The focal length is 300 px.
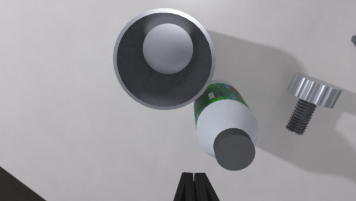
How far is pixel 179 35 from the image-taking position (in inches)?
12.21

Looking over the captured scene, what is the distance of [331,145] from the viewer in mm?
352

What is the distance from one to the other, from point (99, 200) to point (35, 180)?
0.274 ft

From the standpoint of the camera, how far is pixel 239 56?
320mm

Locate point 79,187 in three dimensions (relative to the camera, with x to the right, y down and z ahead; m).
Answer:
(-0.124, 0.111, 0.373)

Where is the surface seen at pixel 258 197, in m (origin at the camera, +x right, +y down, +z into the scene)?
(0.102, 0.123, 0.375)

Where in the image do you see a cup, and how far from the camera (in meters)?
(164, 58), 0.318 meters

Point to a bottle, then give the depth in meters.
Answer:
[226,126], 0.233 meters

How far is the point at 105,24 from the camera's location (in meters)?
0.311

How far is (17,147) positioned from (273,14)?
1.084 ft

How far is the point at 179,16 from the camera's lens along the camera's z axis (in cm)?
23.6

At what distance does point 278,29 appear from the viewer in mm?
311

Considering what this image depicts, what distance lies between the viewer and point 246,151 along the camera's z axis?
22.0cm

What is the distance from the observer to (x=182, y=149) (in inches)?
13.99

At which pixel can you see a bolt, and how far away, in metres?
(310,94), 0.286 metres

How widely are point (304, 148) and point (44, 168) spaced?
1.040ft
